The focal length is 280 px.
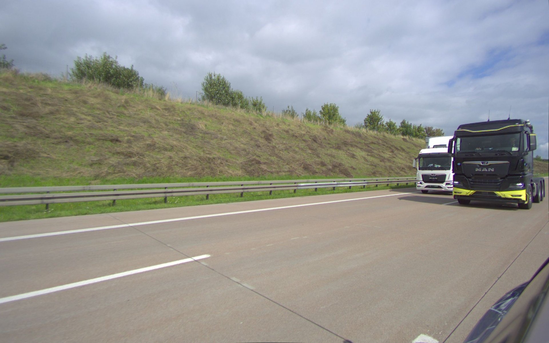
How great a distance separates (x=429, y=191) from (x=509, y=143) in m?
8.42

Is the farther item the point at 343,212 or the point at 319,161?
the point at 319,161

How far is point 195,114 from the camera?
2572 centimetres

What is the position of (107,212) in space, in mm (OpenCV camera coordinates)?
(-5685, 1487, 9880)

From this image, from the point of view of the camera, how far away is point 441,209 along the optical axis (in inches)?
427

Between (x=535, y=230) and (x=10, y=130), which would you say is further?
(x=10, y=130)

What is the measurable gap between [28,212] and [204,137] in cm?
1438

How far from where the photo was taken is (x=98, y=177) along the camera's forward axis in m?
14.2

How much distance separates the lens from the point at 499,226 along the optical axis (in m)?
7.58

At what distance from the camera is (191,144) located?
68.1 feet

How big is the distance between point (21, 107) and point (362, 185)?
23090mm

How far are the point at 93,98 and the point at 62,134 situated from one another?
594 centimetres

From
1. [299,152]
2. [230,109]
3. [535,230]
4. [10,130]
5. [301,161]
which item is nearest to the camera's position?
[535,230]

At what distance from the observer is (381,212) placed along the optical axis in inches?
395

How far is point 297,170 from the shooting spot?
80.3 ft

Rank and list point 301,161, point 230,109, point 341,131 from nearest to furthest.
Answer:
point 301,161
point 230,109
point 341,131

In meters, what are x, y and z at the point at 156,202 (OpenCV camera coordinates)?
(-4.82, 1.40, 12.01)

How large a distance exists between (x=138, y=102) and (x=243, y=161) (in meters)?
9.91

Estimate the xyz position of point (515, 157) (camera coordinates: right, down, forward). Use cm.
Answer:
(943, -41, 1096)

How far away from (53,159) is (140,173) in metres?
3.97

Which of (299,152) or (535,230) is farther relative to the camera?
(299,152)

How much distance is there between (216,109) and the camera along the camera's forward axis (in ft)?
96.4

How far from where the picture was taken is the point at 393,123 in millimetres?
64659
